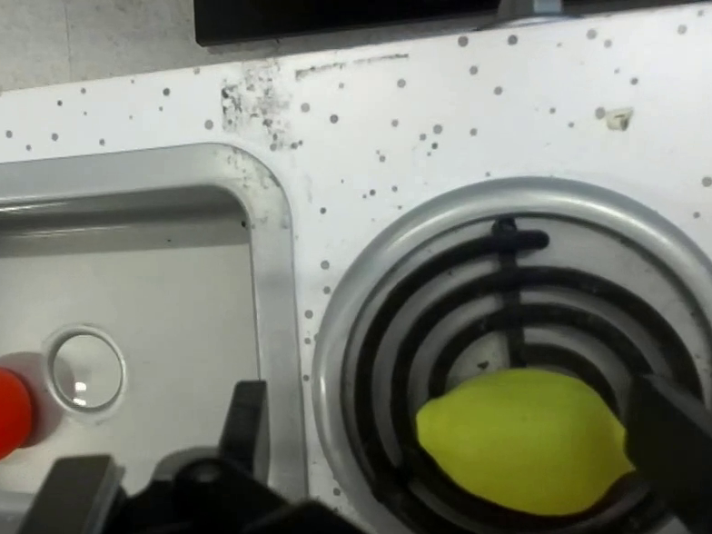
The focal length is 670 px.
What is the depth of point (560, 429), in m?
0.173
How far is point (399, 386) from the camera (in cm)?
20.6
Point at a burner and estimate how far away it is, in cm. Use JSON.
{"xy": [530, 273], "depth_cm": 19.6}
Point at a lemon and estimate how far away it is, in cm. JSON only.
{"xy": [522, 434], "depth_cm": 17.4}
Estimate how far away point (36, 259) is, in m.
0.324
